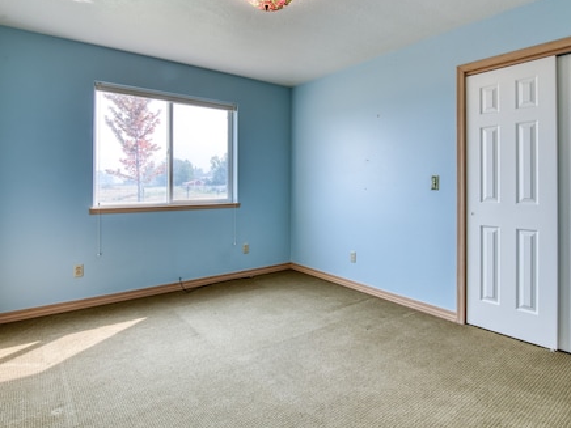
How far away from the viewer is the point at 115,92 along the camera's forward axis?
3445 millimetres

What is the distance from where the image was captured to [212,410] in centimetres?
191

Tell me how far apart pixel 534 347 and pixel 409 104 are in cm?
216

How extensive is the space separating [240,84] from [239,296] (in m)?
2.43

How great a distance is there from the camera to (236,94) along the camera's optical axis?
4.19 metres

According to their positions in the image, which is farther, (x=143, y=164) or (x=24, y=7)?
(x=143, y=164)

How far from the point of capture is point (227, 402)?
1977 mm

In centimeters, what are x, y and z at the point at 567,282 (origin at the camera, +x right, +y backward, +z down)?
(191, -244, 45)

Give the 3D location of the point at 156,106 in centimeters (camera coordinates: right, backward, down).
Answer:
(-133, -369, -112)

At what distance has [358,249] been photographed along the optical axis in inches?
153

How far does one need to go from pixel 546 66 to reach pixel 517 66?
19 cm

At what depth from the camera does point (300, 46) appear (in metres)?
3.22

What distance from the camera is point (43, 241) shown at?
10.5 ft

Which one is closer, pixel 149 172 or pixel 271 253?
pixel 149 172

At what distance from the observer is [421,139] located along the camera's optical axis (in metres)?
3.19

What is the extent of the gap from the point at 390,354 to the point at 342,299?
3.74 ft

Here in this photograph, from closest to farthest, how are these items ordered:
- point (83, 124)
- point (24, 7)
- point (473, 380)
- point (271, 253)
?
1. point (473, 380)
2. point (24, 7)
3. point (83, 124)
4. point (271, 253)

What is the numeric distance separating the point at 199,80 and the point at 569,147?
3394mm

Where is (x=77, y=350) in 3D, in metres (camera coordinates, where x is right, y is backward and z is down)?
(-1.42, -2.57, 0.92)

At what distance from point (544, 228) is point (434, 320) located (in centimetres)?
112

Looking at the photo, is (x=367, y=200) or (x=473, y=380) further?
(x=367, y=200)

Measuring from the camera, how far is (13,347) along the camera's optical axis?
2614mm

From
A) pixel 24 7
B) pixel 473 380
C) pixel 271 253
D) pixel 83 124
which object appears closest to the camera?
pixel 473 380
